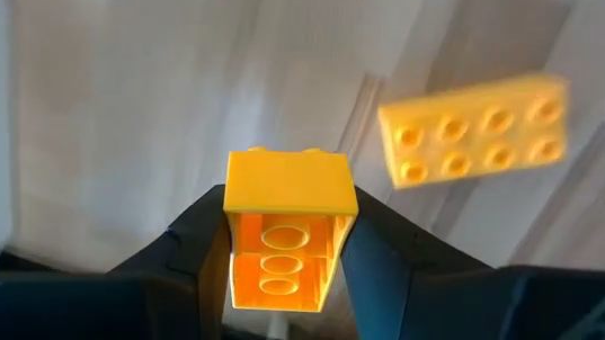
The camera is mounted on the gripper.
Determine whether the small yellow block at pixel x=485, y=130 is narrower than 0.02 metres. Format: JSON
=> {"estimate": false}
